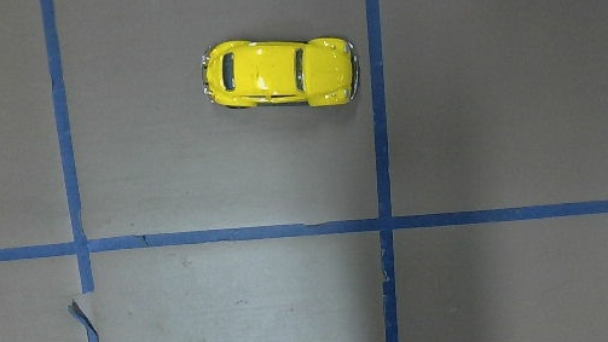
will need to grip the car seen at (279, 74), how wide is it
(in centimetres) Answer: 4.3
